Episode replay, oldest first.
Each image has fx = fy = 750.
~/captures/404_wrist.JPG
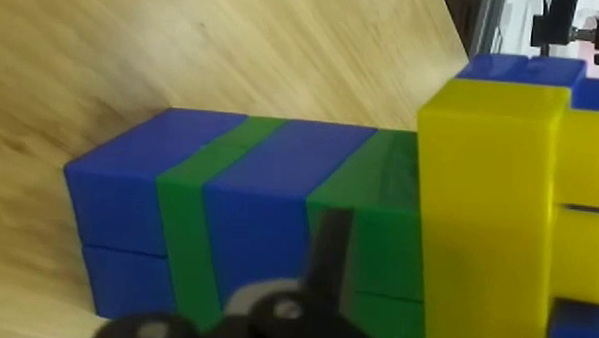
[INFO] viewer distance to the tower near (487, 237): 0.205 m
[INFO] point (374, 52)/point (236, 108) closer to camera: Point (236, 108)
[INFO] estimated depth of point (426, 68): 0.609 m
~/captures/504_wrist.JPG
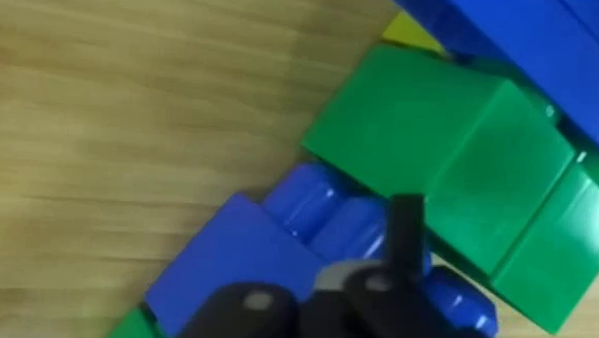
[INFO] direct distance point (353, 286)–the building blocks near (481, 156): 0.057 m
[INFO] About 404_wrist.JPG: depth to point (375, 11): 0.503 m
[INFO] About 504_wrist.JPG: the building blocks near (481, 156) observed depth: 0.163 m
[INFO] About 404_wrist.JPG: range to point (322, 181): 0.239 m
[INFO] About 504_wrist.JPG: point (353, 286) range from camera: 0.120 m
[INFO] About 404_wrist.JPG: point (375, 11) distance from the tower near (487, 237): 0.323 m
